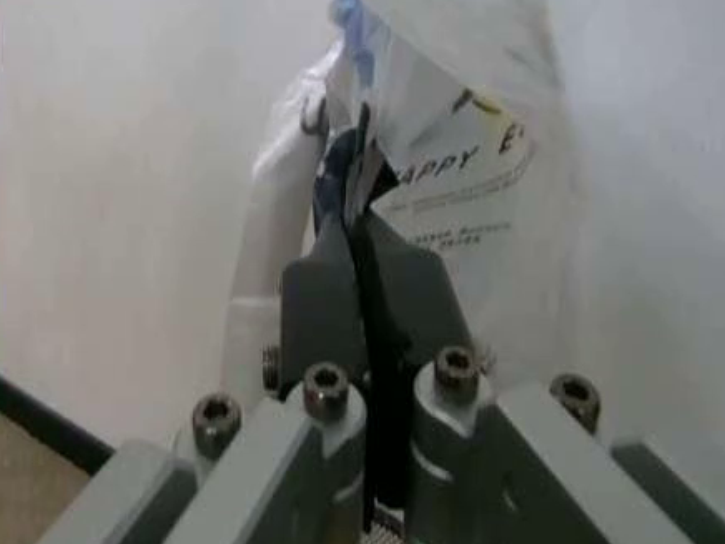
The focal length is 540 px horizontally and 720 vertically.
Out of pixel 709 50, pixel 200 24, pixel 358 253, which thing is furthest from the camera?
pixel 200 24

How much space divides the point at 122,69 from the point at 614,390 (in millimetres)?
681

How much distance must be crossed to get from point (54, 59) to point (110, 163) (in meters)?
0.178

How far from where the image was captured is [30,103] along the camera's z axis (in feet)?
2.680

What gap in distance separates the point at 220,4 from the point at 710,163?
537mm

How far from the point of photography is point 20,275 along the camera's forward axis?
859mm

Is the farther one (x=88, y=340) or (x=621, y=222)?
(x=88, y=340)

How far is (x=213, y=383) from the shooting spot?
71.5 centimetres

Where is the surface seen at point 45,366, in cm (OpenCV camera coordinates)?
(-53.2, 12.1, 85.0)

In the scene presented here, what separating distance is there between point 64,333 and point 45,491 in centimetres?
18.3

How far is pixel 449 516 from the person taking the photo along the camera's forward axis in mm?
97

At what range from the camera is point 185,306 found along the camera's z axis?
721 millimetres

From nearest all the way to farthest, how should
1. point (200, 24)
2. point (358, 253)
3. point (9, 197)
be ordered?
point (358, 253), point (200, 24), point (9, 197)

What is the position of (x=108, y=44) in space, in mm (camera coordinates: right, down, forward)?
(-373, -251, 739)

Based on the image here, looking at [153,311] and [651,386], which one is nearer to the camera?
[651,386]

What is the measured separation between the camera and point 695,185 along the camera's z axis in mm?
494

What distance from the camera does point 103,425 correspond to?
2.639 feet

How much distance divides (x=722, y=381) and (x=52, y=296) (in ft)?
2.885

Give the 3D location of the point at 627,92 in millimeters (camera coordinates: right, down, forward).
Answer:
(234, -121, 506)

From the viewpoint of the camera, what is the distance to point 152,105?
28.20 inches

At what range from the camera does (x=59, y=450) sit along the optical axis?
842mm

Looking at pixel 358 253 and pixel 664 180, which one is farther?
pixel 664 180

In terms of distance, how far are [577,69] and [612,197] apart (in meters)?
0.094
